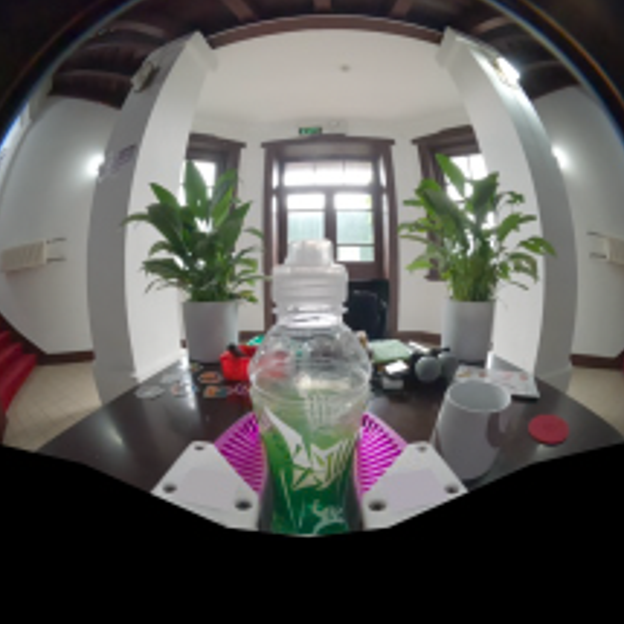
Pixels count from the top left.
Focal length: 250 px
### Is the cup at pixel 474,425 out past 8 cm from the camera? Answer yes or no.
yes

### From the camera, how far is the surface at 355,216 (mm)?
approx. 3622 mm

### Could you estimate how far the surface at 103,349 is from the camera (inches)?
approx. 41.8 in

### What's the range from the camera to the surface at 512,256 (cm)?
approx. 54.6 cm

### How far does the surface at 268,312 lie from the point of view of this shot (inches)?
approx. 144.5 in

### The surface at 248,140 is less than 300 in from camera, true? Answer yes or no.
yes

